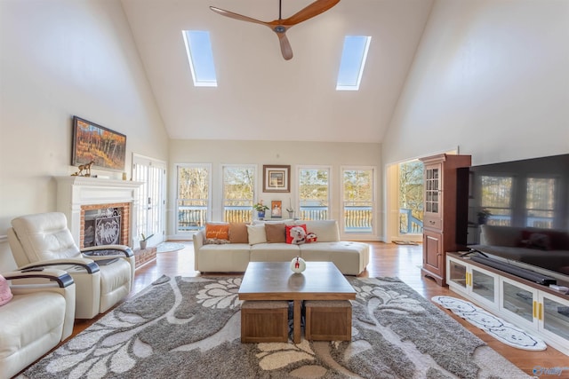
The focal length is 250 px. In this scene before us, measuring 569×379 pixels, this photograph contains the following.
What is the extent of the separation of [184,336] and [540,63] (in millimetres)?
4391

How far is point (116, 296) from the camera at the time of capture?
9.19 ft

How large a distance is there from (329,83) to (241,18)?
278 cm

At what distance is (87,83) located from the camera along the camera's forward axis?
3775 mm

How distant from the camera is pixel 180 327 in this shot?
239 cm

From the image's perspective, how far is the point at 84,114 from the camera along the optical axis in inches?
147

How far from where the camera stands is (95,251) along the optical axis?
3.14 m

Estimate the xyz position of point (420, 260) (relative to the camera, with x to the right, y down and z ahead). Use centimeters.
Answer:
(260, 136, 482)

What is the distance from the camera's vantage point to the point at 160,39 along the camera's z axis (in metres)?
4.84

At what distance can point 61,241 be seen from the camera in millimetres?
2781

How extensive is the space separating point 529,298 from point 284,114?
525cm

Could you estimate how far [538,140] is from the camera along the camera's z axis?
2.66m

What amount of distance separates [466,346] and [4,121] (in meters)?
4.86

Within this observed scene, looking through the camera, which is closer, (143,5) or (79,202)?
(79,202)

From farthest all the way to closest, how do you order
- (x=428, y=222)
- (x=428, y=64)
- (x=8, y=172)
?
(x=428, y=64)
(x=428, y=222)
(x=8, y=172)

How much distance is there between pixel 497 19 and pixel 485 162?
1.76 meters

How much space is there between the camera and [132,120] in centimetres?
498

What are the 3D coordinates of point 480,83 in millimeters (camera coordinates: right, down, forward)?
(2649, -1429, 3418)

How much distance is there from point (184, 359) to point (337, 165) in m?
5.75

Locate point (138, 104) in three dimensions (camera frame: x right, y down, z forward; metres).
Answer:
(-2.97, -1.73, 5.14)

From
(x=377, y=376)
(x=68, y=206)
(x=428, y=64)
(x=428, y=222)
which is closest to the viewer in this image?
(x=377, y=376)

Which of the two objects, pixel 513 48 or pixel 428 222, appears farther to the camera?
pixel 428 222

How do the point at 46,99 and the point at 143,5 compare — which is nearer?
the point at 46,99
